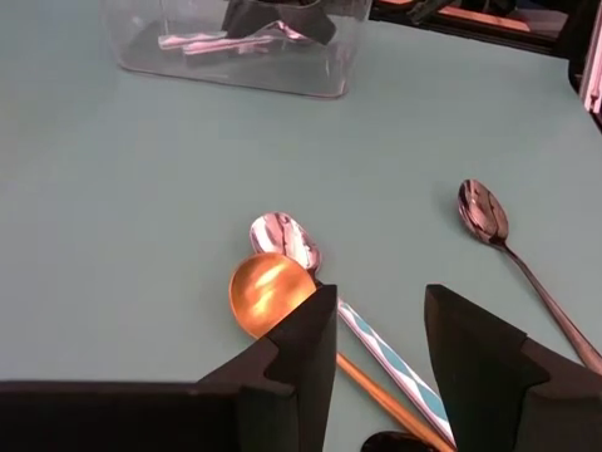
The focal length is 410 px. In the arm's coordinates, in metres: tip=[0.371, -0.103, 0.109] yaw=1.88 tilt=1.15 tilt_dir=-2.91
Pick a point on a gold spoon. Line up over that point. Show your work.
Gold spoon: pixel (272, 284)
Going straight down, the gripper lands at: (321, 444)
Offset right in the picture ≈ -0.033 m
Offset up in the picture ≈ 0.068 m
Picture right, in the arm's axes = (cos(yaw), sin(yaw)) = (cos(1.88), sin(1.88)) = (-0.304, 0.953)
Picture up, in the arm's axes = (-sin(yaw), cos(yaw)) = (-0.953, -0.304)
Move = offset right × picture right + offset up × picture up = -0.033 × (-0.304, 0.953) + 0.068 × (-0.953, -0.304) = (-0.055, -0.052) m
Target = tip + move = (0.371, -0.103) + (-0.055, -0.052) = (0.316, -0.155) m
Length of the move = √((-0.055)² + (-0.052)²) = 0.076 m
Lined up already (within 0.02 m)? 0.076 ≥ 0.02, so no
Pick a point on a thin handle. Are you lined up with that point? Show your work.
Thin handle: pixel (587, 353)
Going straight down, the gripper lands at: (321, 444)
Offset right in the picture ≈ 0.156 m
Offset up in the picture ≈ 0.056 m
Picture right, in the arm's axes = (cos(yaw), sin(yaw)) = (cos(1.88), sin(1.88)) = (-0.304, 0.953)
Picture up, in the arm's axes = (-sin(yaw), cos(yaw)) = (-0.953, -0.304)
Move = offset right × picture right + offset up × picture up = 0.156 × (-0.304, 0.953) + 0.056 × (-0.953, -0.304) = (-0.101, 0.132) m
Target = tip + move = (0.371, -0.103) + (-0.101, 0.132) = (0.270, 0.029) m
Length of the move = √((-0.101)² + 0.132²) = 0.166 m
Lined up (within 0.02 m)? 0.166 ≥ 0.02, so no
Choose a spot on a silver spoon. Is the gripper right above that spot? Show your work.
Silver spoon: pixel (482, 212)
Going straight down, the gripper lands at: (321, 444)
Offset right in the picture ≈ 0.109 m
Offset up in the picture ≈ 0.157 m
Picture right, in the arm's axes = (cos(yaw), sin(yaw)) = (cos(1.88), sin(1.88)) = (-0.304, 0.953)
Picture up, in the arm's axes = (-sin(yaw), cos(yaw)) = (-0.953, -0.304)
Move = offset right × picture right + offset up × picture up = 0.109 × (-0.304, 0.953) + 0.157 × (-0.953, -0.304) = (-0.183, 0.056) m
Target = tip + move = (0.371, -0.103) + (-0.183, 0.056) = (0.188, -0.047) m
Length of the move = √((-0.183)² + 0.056²) = 0.191 m
Lined up (within 0.02 m)? 0.191 ≥ 0.02, so no
